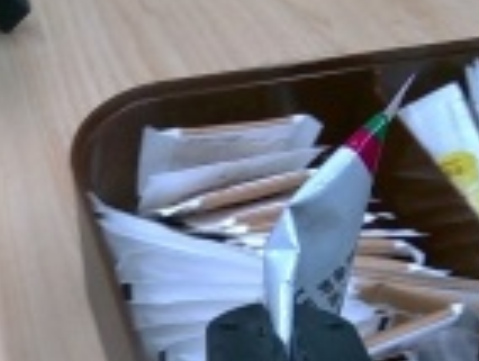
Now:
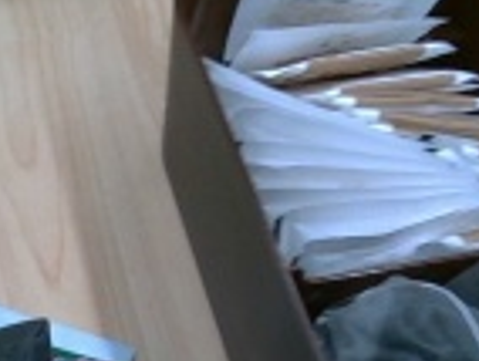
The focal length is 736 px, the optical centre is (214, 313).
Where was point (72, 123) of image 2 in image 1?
[5, 262]
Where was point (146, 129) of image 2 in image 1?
[73, 262]
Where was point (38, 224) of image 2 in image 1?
out of view
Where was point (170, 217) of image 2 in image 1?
[93, 343]
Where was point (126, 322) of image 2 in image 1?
out of view
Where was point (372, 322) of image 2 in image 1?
out of view
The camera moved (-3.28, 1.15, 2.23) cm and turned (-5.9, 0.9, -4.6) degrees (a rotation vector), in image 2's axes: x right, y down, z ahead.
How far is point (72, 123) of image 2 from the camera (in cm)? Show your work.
Same point in image 1: (5, 262)
Lens distortion: small
With the camera's turn undone = (5, 262) rotated by (5.9, -0.9, 4.6) degrees = (-3, 167)
Parallax in x = -3 - 72 = -75 px
Pixels from centre = -3 - 214 = -217 px
Depth = (focal length * move right - pixels from centre * move ahead) / parallax = (736 * (-3.28) - (-217) * 2.23) / (-75) = (-2414.08 - (-483.91)) / (-75) = -1930.17 / (-75) = 25.7 cm
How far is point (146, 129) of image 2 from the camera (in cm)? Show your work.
Same point in image 1: (73, 262)
Lens distortion: small
With the camera's turn undone = (73, 262) rotated by (5.9, -0.9, 4.6) degrees = (67, 173)
Parallax in x = 67 - 146 = -79 px
Pixels from centre = 67 - 214 = -147 px
Depth = (focal length * move right - pixels from centre * move ahead) / parallax = (736 * (-3.28) - (-147) * 2.23) / (-79) = (-2414.08 - (-327.81)) / (-79) = -2086.27 / (-79) = 26.4 cm
